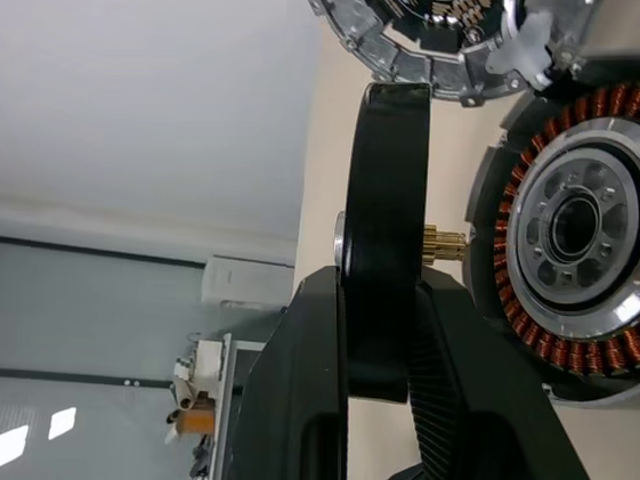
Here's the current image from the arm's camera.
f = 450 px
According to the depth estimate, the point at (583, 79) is 125 mm from the camera.
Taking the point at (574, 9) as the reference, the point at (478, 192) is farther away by 50 mm.
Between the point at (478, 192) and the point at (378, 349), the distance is 99 mm.
